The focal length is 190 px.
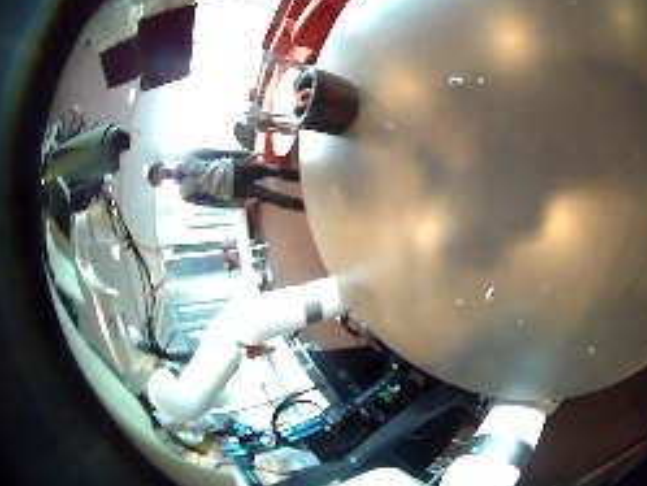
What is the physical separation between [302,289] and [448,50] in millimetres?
521

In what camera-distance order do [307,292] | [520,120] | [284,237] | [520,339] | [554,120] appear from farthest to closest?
[284,237], [307,292], [520,339], [520,120], [554,120]

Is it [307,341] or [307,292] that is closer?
[307,292]

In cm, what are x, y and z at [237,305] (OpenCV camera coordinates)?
(-18.6, 13.5, 42.2)

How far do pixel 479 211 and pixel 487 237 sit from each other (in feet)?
0.10

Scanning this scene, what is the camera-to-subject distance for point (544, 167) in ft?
0.28

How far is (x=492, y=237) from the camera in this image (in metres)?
0.15

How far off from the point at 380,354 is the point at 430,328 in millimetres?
345

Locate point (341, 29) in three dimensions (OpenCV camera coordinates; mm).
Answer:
(-5, -523, 313)

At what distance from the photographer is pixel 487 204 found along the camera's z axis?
146 mm

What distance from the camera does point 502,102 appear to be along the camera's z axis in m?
0.10

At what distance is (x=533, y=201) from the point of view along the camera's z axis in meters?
0.10

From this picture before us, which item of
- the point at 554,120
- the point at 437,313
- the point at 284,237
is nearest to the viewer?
the point at 554,120

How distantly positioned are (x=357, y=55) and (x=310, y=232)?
232.0 centimetres

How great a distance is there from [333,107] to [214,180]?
5.354 ft

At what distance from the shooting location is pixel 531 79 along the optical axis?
6.5cm

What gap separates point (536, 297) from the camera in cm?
11.5

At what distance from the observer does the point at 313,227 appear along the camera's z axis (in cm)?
53.1

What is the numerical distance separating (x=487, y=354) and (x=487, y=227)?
0.16 meters

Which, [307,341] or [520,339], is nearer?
[520,339]

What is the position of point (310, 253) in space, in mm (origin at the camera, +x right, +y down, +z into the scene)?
(-173, 137, 2660)

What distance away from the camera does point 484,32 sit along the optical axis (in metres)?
0.08

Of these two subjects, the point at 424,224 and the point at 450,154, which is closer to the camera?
the point at 450,154
